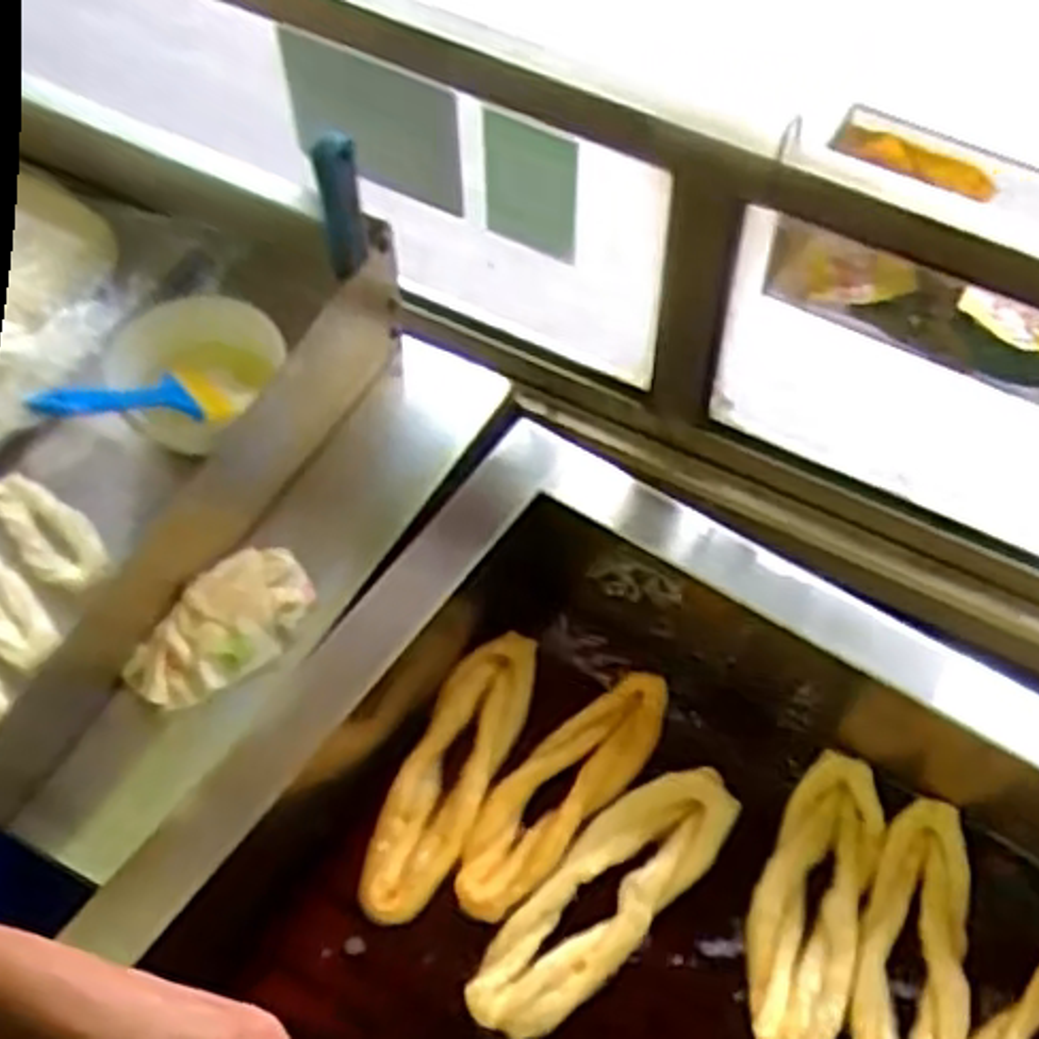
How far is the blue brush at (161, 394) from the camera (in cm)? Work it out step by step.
Edges: (27, 398), (255, 396)
Physical size parallel to the image plane: about 17.9 cm
Size in pixels = sqrt((255 - 27)^2 + (398 - 396)^2) = 228 px
Focal length: about 1200 px
Distance from the camera = focal length * physical size / size in pixels = 1200 * 17.9 / 228 = 94.2 cm
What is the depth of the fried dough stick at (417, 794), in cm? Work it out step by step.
Edges: (518, 633), (374, 923)
Physical size parallel to the image plane: about 26.7 cm
Size in pixels = sqrt((518 - 374)^2 + (923 - 633)^2) = 324 px
Distance from the camera = focal length * physical size / size in pixels = 1200 * 26.7 / 324 = 98.9 cm
